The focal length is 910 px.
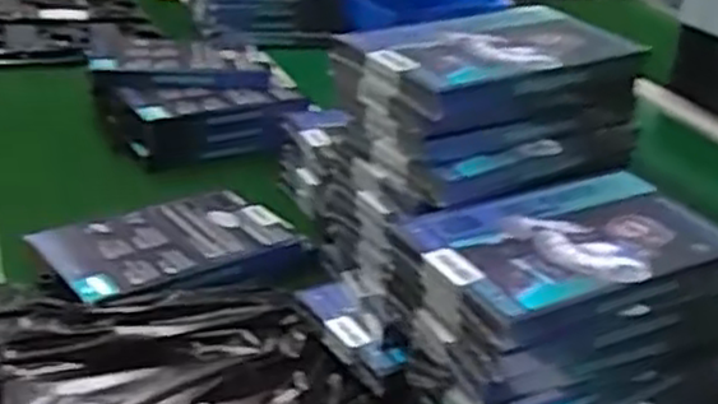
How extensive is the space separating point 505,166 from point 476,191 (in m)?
0.03

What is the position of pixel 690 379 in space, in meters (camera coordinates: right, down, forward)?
(0.180, 0.096, 0.504)

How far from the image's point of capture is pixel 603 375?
1.537 feet

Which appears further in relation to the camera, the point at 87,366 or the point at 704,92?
the point at 704,92

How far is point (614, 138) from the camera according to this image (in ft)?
1.88

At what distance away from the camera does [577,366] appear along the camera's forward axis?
0.44 metres

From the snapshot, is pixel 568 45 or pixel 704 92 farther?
pixel 704 92

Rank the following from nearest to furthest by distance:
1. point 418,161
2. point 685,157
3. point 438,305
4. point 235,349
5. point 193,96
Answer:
point 438,305 → point 418,161 → point 235,349 → point 193,96 → point 685,157

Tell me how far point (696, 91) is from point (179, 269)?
755 millimetres

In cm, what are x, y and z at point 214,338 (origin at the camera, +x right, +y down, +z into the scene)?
(-9.0, 8.5, 57.0)

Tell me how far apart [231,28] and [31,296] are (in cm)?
60.8

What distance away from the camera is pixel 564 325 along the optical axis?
0.42m

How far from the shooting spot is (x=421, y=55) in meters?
0.50

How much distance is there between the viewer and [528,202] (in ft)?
1.64

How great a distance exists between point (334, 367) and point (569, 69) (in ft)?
0.74

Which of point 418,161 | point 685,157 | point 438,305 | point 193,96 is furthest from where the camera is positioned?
point 685,157

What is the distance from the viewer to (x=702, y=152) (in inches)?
41.70

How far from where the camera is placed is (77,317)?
0.55m

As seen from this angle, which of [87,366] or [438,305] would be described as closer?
[438,305]

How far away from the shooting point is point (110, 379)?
1.763 feet

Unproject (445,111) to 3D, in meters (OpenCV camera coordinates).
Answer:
(0.046, -0.048, 0.481)

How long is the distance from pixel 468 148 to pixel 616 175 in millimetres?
98

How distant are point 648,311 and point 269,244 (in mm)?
292
